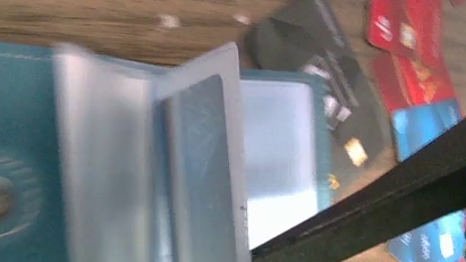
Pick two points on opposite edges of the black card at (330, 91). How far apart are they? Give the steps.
Actual size ≈ 8.4 cm
Edge pixels: (276, 11), (375, 157)
Size in the image = √((375 - 276)² + (157 - 11)²) = 176 px
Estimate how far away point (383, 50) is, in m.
0.217
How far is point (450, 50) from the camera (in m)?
0.243
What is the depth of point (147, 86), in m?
0.142
